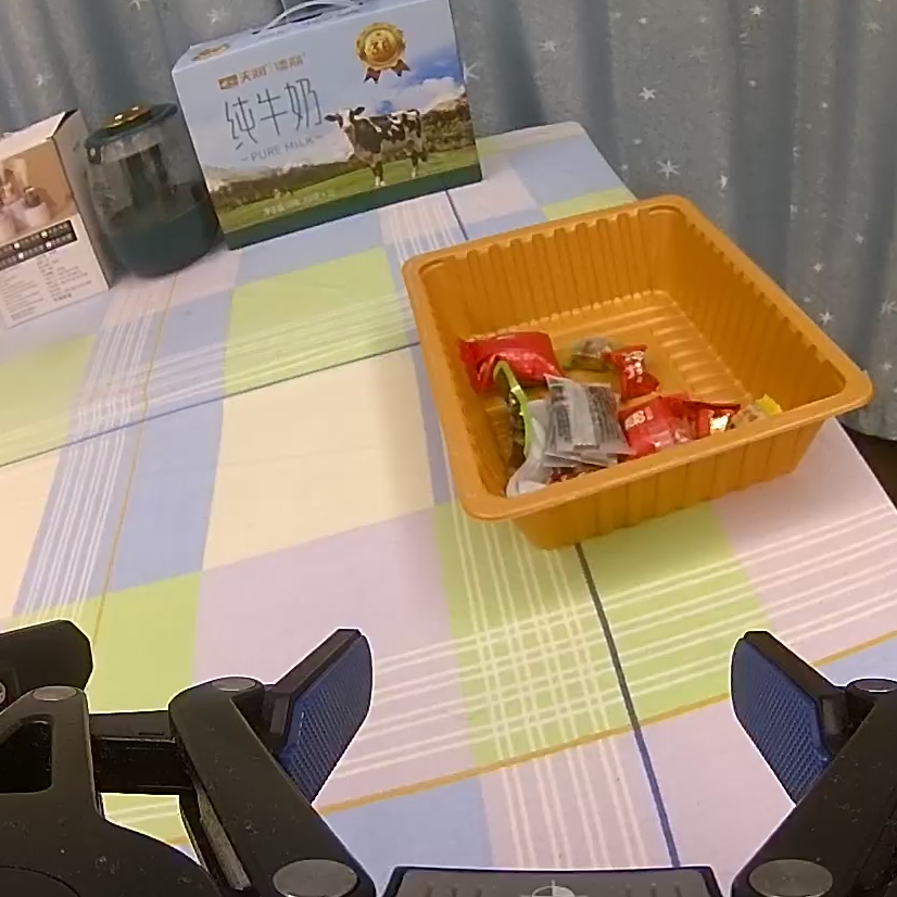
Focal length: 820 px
Input: In this image, is the orange ribbed tray at (x=815, y=351) narrower than 400mm? Return a boolean.
Output: True
Input: How far would I have to move to get from the snacks at (x=592, y=406) to the orange ribbed tray at (x=815, y=351) in a straight line, in millimetres?
Output: 132mm or so.
Input: If I'm looking through this camera, how far away is the orange ribbed tray at (x=815, y=351), in millimetres?
Output: That's 428mm.
